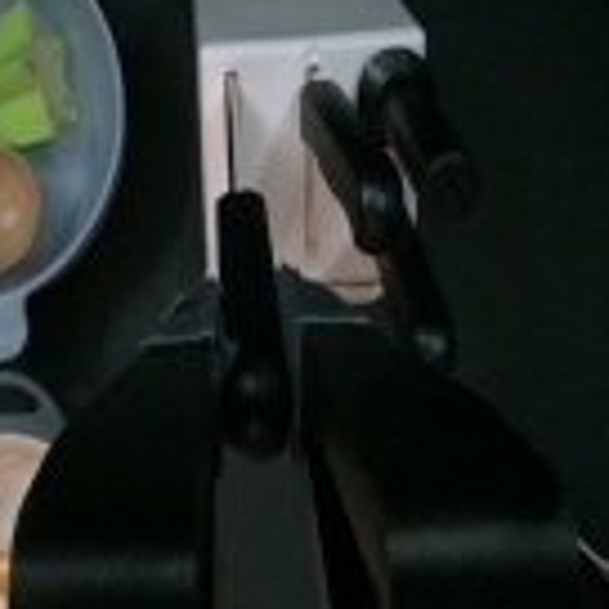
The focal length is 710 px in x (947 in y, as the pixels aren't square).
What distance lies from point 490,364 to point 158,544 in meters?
0.298

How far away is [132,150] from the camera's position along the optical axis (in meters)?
0.338

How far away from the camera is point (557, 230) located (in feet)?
1.175

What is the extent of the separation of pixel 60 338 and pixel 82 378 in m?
0.018

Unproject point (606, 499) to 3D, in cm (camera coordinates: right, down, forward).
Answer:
(14.1, 6.8, 35.8)

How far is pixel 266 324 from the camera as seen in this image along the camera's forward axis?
0.401ft

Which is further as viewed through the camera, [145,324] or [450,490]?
[145,324]

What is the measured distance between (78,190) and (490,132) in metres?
0.202

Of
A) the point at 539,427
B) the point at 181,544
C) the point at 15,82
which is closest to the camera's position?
the point at 181,544

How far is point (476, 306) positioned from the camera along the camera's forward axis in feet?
1.159

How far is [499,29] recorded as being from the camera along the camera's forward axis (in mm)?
358

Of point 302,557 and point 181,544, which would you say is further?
point 302,557

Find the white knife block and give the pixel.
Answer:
(288,38)

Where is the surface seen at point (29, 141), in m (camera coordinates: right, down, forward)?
(-0.122, -0.054, 0.298)

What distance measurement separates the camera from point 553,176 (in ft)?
1.177

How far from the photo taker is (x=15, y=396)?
28.5 centimetres

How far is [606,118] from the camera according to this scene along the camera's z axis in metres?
0.362

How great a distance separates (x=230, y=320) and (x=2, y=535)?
240mm
